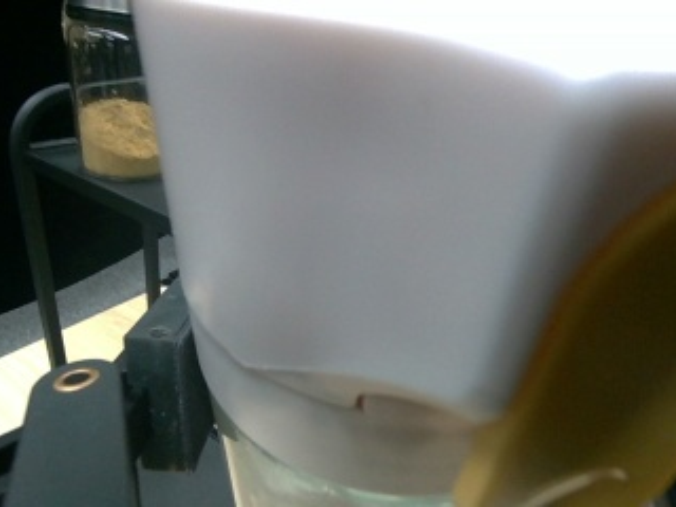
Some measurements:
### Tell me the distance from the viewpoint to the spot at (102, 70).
27.7 centimetres

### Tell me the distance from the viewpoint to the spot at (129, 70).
28.1 centimetres

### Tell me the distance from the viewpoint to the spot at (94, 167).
28.6 centimetres

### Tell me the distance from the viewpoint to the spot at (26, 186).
31.3 centimetres

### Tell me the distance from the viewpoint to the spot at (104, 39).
27.3 centimetres

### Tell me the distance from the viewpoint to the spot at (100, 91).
27.9 centimetres

